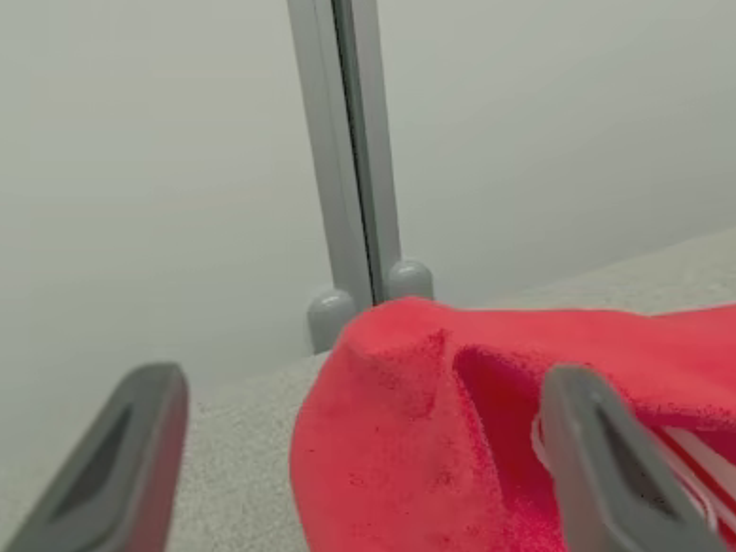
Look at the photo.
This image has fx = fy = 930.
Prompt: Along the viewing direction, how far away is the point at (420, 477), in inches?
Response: 7.3 inches

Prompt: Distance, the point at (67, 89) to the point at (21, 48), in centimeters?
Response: 3.6 centimeters

